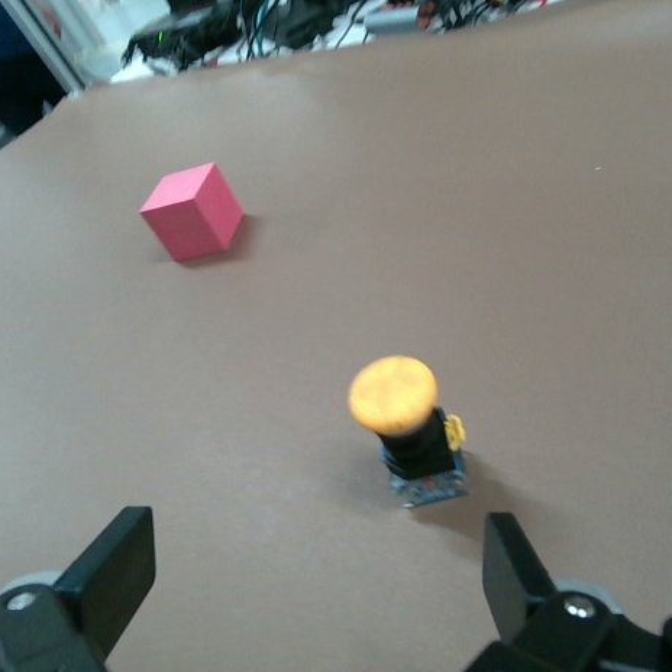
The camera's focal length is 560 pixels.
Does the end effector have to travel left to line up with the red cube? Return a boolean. true
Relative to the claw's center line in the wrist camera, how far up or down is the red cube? up 13.4 cm
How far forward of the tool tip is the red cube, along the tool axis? 33.8 cm
